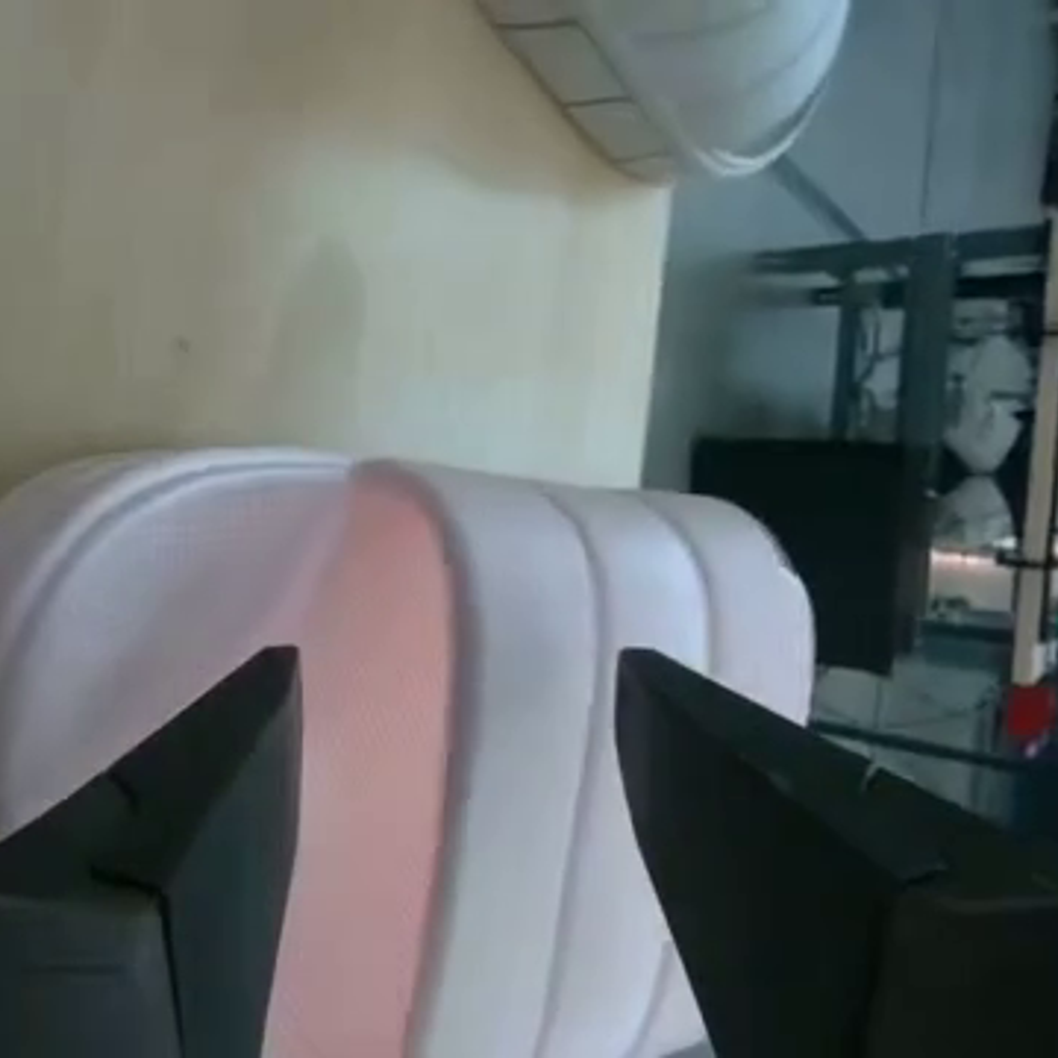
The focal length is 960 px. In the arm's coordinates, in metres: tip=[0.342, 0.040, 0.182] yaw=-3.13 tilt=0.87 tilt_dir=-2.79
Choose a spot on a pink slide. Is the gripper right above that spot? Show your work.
Pink slide: at (342, 542)
Spot straight below the gripper: (485, 683)
Offset right in the picture ~ 0.002 m
Offset up in the picture ~ 0.014 m
Picture right, in the arm's axes = (cos(yaw), sin(yaw)) = (cos(-3.13), sin(-3.13)) = (-1.000, -0.012)
Picture up, in the arm's axes = (-sin(yaw), cos(yaw)) = (0.012, -1.000)
Move = offset right * picture right + offset up * picture up = 0.002 * (-1.000, -0.012) + 0.014 * (0.012, -1.000) = (-0.002, -0.014) m
Goal = tip + move = (0.342, 0.040) + (-0.002, -0.014) = (0.340, 0.026) m
Distance to move = sqrt((-0.002)**2 + (-0.014)**2) = 0.014 m
Lined up (within 0.02 m)? 0.014 < 0.02, so yes
